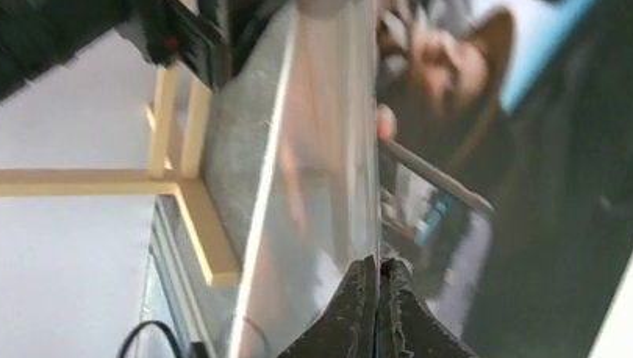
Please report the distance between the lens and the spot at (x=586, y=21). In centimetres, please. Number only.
20.1
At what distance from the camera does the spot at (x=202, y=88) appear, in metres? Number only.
0.572
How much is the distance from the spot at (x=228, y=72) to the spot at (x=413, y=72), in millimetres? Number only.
112
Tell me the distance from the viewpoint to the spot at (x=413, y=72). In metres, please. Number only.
0.291
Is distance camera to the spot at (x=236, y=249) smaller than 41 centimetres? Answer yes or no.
no
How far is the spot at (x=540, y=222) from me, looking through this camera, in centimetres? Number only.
21.9
